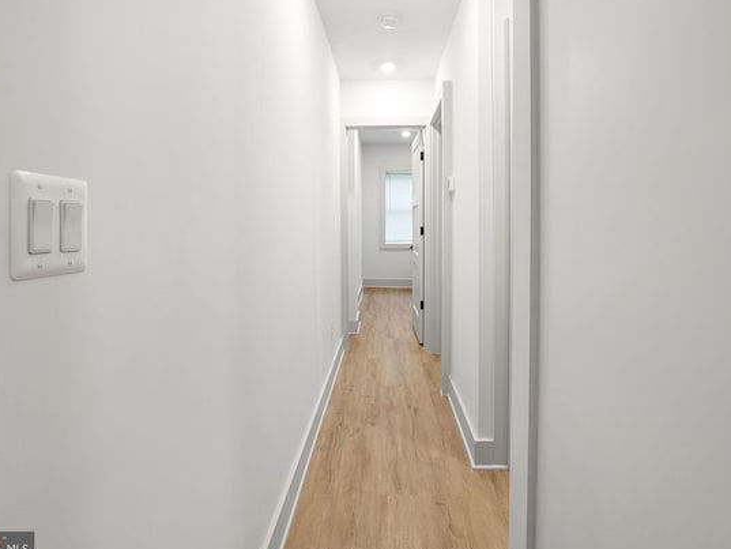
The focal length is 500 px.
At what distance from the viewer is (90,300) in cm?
69

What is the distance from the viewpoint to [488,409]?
2542 mm

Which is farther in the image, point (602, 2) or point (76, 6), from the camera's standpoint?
point (602, 2)

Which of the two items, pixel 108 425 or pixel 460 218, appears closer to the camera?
pixel 108 425

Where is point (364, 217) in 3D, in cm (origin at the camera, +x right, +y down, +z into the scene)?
(-2, -107, 939)

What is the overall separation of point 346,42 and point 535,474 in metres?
3.49

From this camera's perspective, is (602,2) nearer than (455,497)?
Yes

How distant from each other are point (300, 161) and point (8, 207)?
209 centimetres

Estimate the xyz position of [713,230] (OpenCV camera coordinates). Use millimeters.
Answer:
(424, -53, 600)

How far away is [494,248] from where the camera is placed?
2.47 m

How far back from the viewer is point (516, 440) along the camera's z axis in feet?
4.34

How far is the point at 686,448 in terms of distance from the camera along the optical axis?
0.65m

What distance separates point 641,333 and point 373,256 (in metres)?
8.69

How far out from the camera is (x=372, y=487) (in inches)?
92.8

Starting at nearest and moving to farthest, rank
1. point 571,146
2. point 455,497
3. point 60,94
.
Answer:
1. point 60,94
2. point 571,146
3. point 455,497

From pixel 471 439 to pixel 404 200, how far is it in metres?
7.11

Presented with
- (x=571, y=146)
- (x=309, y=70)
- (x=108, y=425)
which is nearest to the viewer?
(x=108, y=425)

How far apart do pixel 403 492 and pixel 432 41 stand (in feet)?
10.2

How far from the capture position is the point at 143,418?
86cm

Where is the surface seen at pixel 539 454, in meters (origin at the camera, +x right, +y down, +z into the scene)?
(0.42, 0.43, 1.20)

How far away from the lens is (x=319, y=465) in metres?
2.57

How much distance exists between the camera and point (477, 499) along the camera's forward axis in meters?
2.26

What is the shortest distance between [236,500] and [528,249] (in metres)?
1.02
